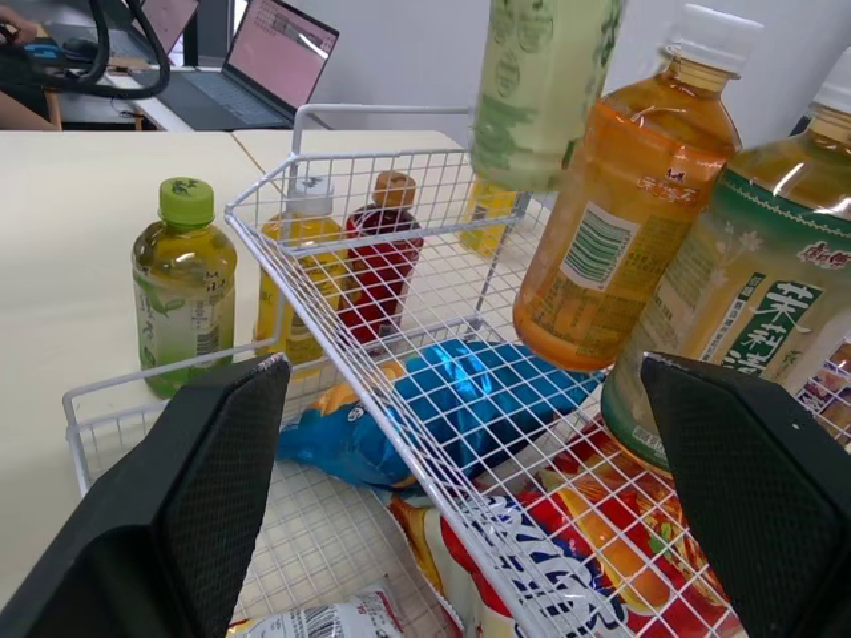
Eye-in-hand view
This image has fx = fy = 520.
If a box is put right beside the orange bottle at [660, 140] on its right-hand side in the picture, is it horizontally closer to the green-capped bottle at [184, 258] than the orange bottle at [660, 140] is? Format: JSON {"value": "no"}
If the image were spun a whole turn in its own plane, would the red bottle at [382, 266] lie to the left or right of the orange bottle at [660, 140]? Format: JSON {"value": "left"}
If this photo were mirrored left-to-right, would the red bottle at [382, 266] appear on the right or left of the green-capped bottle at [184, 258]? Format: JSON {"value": "left"}
